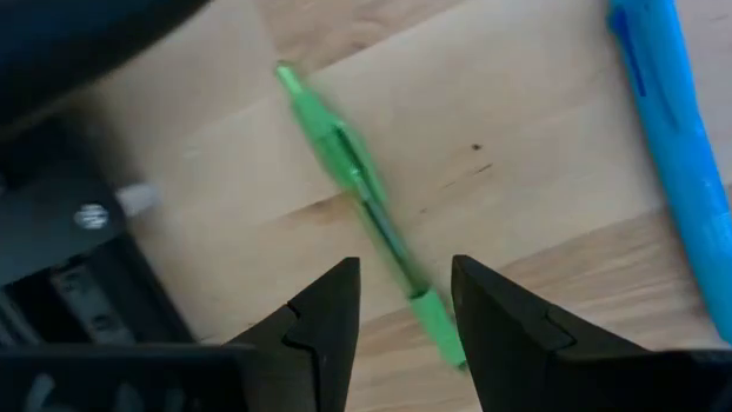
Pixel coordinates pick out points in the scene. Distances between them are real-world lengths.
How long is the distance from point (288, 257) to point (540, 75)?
11.7cm

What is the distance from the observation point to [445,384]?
0.562ft

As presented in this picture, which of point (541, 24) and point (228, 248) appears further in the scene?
point (228, 248)

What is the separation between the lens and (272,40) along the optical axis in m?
0.134

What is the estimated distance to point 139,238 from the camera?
0.565 feet

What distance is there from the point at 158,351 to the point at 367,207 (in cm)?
11.5

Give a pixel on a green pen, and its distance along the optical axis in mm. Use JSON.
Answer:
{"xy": [346, 170], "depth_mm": 145}

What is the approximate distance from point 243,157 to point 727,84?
16.6 centimetres

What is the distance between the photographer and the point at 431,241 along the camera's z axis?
0.149 metres

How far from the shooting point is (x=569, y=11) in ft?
0.382

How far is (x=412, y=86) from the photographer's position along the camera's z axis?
0.132 metres

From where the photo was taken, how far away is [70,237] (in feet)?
0.485

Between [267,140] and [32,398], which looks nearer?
[32,398]

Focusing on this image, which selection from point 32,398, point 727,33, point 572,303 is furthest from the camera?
point 572,303

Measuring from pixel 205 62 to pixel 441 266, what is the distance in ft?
0.389

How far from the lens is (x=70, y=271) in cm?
15.5

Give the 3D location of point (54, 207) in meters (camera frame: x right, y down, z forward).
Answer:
(-0.118, 0.001, 0.145)

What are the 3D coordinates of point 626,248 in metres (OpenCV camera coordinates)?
(0.096, 0.016, 0.137)

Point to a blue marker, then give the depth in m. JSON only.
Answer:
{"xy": [676, 158], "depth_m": 0.116}
